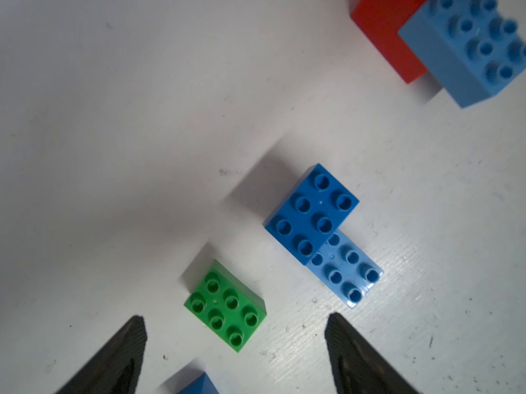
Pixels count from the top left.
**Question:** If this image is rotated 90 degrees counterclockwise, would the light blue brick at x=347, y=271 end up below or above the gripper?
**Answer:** Above

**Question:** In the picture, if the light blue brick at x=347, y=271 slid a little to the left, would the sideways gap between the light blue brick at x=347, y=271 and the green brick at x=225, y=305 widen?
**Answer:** No

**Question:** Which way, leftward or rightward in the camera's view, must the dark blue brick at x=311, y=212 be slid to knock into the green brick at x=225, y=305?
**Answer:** Leftward

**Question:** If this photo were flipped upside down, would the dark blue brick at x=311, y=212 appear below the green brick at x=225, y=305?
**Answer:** Yes

